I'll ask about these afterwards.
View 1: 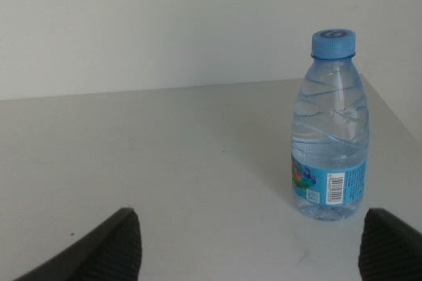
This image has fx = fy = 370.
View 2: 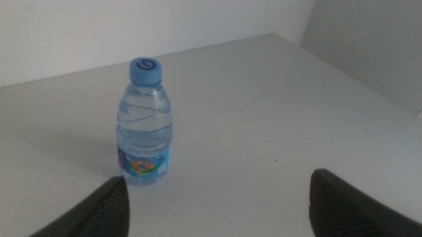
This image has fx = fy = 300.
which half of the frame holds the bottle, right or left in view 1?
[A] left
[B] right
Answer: B
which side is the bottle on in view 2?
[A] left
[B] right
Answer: A
